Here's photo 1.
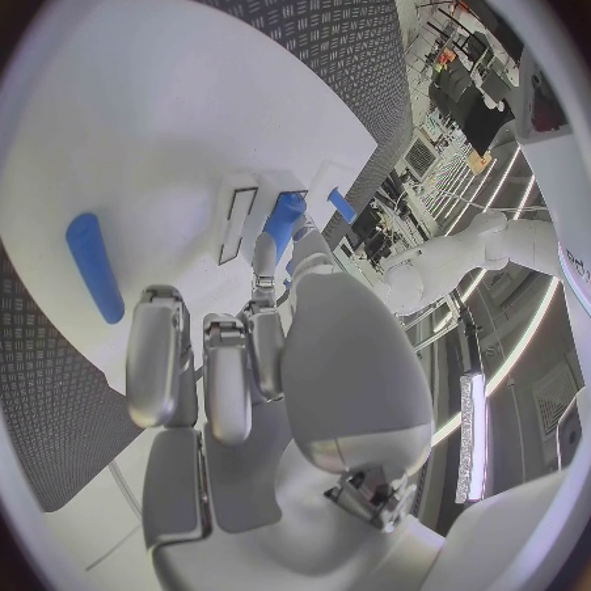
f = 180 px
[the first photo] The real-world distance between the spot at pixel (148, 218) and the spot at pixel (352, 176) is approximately 28 centimeters.
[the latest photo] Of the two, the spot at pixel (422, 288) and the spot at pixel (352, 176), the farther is the spot at pixel (422, 288).
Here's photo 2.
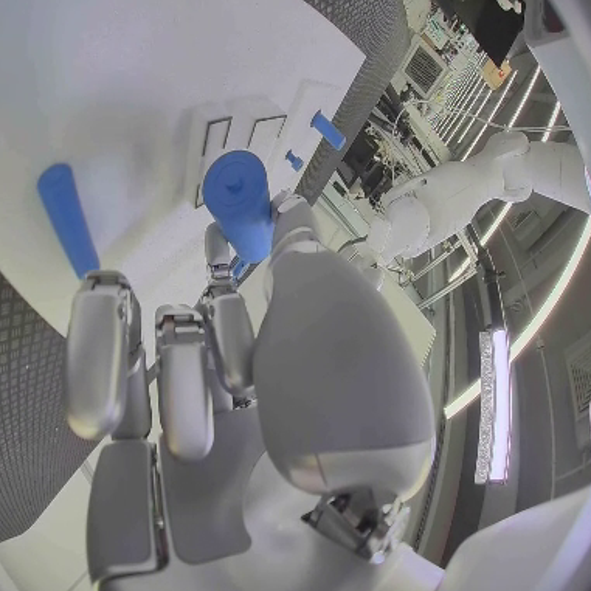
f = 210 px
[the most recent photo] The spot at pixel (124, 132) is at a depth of 6 centimeters.
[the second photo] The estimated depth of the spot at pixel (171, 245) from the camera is 15 centimeters.
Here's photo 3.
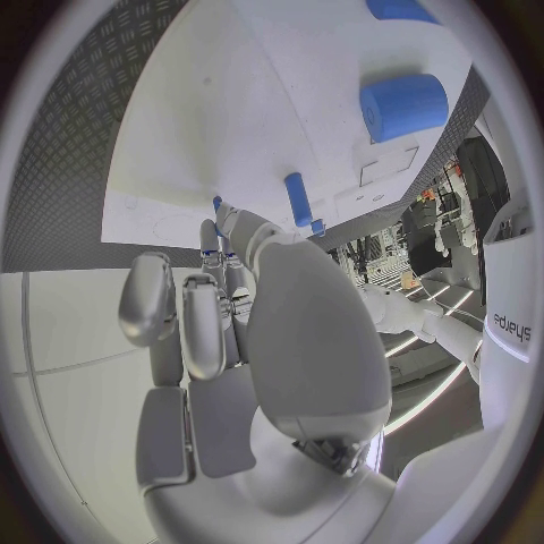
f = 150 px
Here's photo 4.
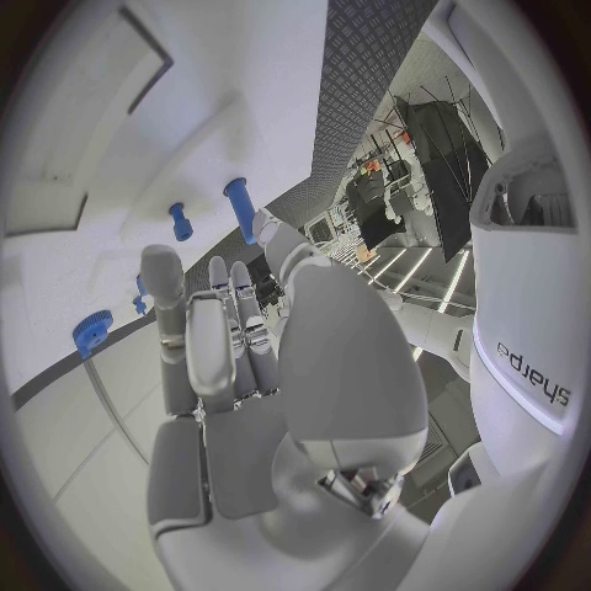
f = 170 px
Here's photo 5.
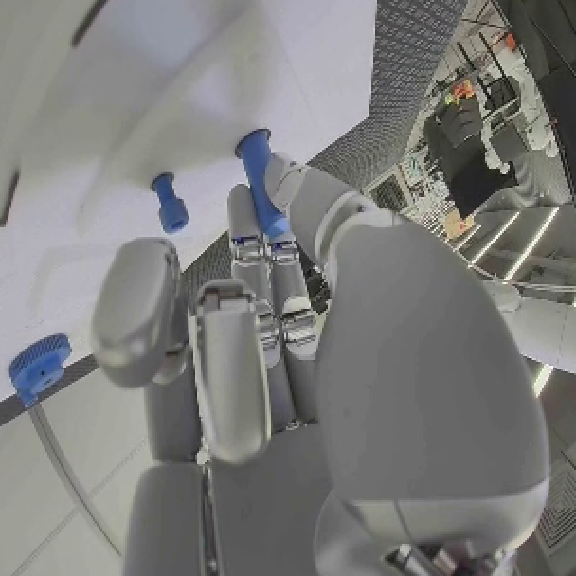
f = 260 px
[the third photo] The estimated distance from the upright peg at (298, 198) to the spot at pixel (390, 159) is 11 centimeters.
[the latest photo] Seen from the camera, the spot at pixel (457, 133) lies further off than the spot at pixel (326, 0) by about 137 centimeters.
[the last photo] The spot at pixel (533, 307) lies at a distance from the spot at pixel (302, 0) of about 50 centimeters.
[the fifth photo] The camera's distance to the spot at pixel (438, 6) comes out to 10 centimeters.
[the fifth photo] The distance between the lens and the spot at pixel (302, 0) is 7 centimeters.
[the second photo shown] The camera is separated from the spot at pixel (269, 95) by 13 centimeters.
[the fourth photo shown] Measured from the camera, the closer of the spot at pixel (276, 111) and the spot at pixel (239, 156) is the spot at pixel (276, 111).
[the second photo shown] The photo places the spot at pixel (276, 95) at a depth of 13 centimeters.
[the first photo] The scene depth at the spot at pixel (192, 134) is 6 centimeters.
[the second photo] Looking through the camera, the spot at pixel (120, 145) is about 6 centimeters away.
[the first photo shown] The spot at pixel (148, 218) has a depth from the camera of 7 centimeters.
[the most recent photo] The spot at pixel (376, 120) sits 23 centimeters from the camera.
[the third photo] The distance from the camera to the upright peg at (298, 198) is 12 centimeters.
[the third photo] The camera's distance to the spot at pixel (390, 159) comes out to 11 centimeters.
